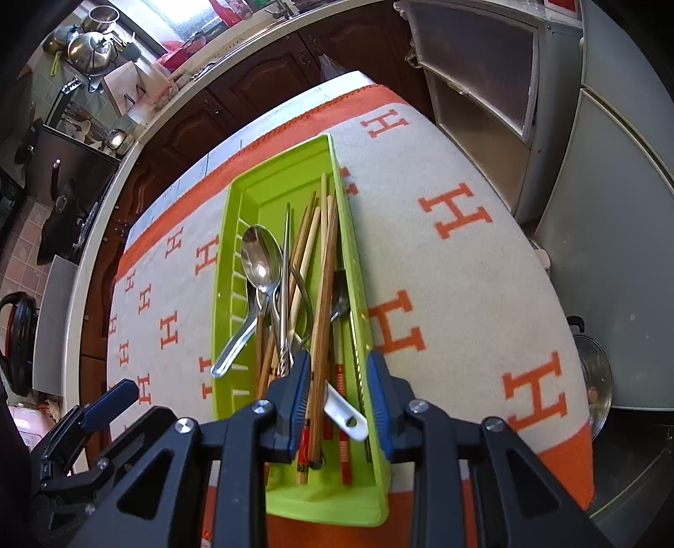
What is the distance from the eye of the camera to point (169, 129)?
682 millimetres

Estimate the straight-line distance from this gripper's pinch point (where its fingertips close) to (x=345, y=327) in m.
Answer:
0.060

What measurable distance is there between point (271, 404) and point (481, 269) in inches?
6.28

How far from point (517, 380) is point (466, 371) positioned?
0.037 meters

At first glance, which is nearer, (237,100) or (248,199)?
(248,199)

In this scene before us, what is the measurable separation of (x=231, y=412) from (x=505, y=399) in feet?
0.633

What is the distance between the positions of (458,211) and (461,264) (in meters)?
0.046

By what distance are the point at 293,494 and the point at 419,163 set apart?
0.976 feet

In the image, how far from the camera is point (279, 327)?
0.621 feet

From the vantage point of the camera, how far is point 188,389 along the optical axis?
9.39 inches

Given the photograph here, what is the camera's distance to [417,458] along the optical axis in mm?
64

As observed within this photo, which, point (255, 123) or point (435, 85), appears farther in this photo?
point (435, 85)

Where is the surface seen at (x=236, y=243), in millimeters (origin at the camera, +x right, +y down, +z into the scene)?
(-97, -45, 230)

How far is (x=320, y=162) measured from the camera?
0.774 ft

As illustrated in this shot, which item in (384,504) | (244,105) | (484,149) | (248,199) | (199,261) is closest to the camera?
(384,504)

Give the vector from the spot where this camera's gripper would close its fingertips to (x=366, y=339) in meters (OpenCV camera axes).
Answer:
(0.016, -0.008, 0.019)

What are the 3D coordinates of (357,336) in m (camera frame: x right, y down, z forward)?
(0.011, 0.024, 0.135)

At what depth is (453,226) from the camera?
0.182 m

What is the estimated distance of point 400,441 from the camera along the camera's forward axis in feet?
0.231

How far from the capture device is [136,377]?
0.968 ft

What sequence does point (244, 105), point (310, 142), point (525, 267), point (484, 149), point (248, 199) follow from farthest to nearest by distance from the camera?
point (244, 105), point (484, 149), point (248, 199), point (310, 142), point (525, 267)

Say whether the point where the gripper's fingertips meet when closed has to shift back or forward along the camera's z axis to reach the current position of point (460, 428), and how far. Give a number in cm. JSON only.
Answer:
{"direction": "back", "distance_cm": 5.8}

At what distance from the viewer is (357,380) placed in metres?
0.172

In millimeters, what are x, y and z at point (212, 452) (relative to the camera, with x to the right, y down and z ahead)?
(-42, 54, 66)

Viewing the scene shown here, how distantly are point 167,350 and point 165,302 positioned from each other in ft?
0.243

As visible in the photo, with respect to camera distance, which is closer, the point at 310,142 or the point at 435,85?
the point at 310,142

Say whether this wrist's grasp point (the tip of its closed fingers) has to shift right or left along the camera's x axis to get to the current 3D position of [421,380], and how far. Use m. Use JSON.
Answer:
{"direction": "right", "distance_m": 0.054}
